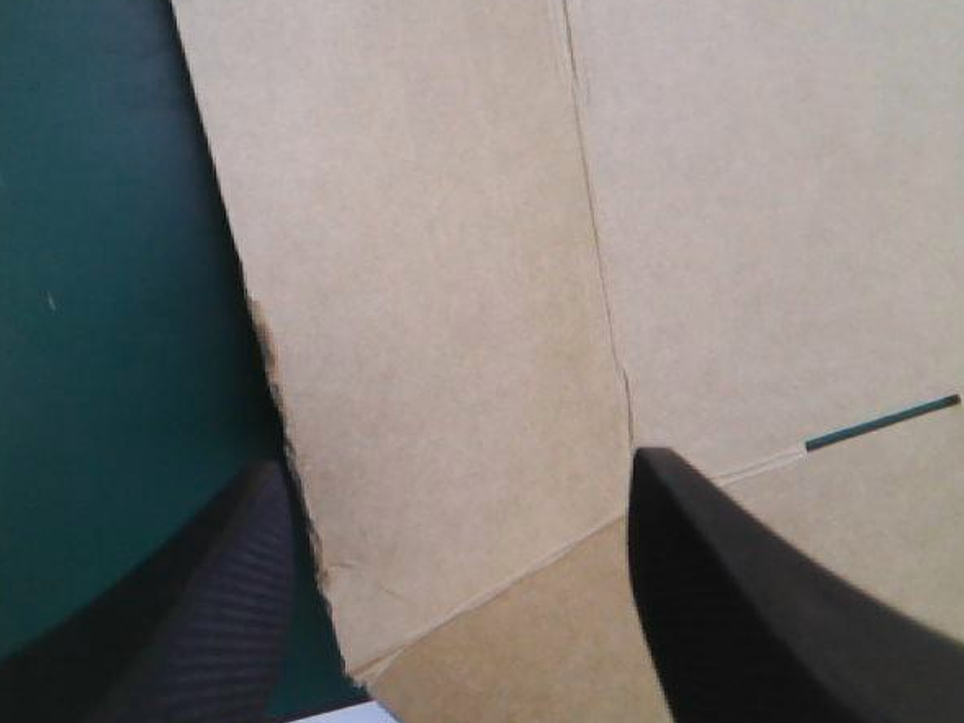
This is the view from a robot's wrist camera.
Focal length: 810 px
To get my fingers lined up with the box at 426,197, which way and how far do I move sideways? I need it in centimeters.
left by 0.7

How far does the TCP still need to travel forward to reach the level of the box at 426,197? I need it in centimeters.
10.1

